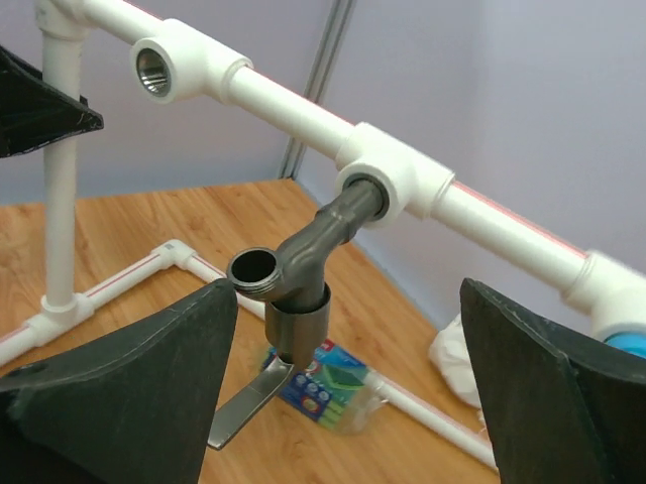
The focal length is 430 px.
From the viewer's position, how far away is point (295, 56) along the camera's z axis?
0.839 m

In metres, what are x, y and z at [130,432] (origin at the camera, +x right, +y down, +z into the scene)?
(-0.036, 0.036, 0.083)

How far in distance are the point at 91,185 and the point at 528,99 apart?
2.364 ft

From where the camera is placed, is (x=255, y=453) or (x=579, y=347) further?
(x=255, y=453)

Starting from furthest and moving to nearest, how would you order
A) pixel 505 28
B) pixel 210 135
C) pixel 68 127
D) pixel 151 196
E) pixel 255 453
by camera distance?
pixel 210 135 → pixel 151 196 → pixel 505 28 → pixel 255 453 → pixel 68 127

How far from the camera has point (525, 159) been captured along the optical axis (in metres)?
0.609

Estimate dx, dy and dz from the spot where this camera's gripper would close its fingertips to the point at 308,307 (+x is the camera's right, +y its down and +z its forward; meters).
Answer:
(-0.011, 0.011, 0.039)

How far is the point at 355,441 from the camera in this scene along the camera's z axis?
532 mm

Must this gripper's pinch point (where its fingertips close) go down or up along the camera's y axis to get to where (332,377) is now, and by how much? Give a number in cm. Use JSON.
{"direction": "down", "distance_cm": 14.4}

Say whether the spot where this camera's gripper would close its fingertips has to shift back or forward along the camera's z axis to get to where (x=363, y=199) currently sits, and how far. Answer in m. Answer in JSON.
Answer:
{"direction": "forward", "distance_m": 0.065}

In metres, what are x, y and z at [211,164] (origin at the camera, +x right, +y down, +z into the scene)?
(-0.223, -0.156, 0.889)

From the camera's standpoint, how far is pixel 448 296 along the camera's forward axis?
74.7cm

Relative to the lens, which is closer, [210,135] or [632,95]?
[632,95]

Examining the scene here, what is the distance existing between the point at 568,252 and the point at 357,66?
0.688 metres

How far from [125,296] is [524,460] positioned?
587 mm

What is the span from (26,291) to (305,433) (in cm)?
38.4

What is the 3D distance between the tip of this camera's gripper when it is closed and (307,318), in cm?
4.5

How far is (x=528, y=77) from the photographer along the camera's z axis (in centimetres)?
58.8

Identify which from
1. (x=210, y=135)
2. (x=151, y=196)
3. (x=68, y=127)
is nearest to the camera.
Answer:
(x=68, y=127)

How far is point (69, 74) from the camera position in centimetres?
35.0

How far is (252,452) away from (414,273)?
0.433 meters

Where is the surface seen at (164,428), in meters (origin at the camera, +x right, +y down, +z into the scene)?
(-0.035, 0.041, 0.097)

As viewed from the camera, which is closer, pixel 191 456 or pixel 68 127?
pixel 191 456

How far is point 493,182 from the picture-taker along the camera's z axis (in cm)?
65.2

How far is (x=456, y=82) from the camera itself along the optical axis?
0.672m

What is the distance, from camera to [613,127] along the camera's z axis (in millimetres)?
520

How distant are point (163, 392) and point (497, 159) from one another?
2.110ft
